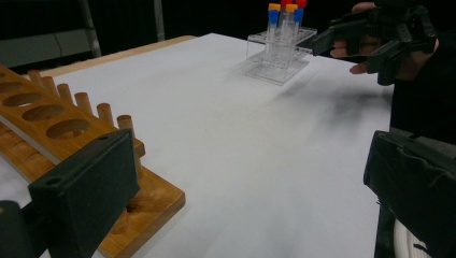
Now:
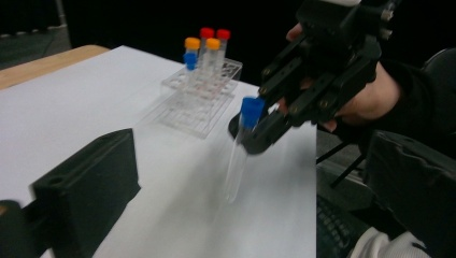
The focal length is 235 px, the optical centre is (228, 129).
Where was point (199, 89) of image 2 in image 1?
[279, 41]
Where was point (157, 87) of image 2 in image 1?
[242, 55]
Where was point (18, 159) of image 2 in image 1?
[149, 87]
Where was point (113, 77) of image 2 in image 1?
[206, 50]
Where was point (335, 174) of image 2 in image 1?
hidden
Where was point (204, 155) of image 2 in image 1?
[282, 95]
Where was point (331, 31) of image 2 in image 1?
out of view
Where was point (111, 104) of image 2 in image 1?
[206, 64]
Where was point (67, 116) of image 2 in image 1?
[176, 69]
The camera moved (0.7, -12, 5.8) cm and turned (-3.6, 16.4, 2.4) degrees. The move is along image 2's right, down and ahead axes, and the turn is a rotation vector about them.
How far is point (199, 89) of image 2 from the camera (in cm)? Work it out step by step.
Same point in image 1: (279, 41)
Lens distortion: small
With the camera's turn undone = (279, 41) rotated by (3.6, -16.4, -2.4) degrees = (207, 25)
Shift in y = 25 - 89 = -64 px
Pixels from centre = 25 - 129 = -104 px
Depth = (focal length * move down - pixels from centre * move ahead) / shift = (235 * (-12) - (-104) * 5.8) / (-64) = (-2820 - (-603.2)) / (-64) = -2216.8 / (-64) = 34.6 cm
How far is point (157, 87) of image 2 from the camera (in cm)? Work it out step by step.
Same point in image 1: (242, 55)
Lens distortion: small
With the camera's turn undone = (242, 55) rotated by (3.6, -16.4, -2.4) degrees = (170, 37)
Shift in y = 37 - 87 = -50 px
Pixels from centre = 37 - 129 = -92 px
Depth = (focal length * move down - pixels from centre * move ahead) / shift = (235 * (-12) - (-92) * 5.8) / (-50) = (-2820 - (-533.6)) / (-50) = -2286.4 / (-50) = 45.7 cm
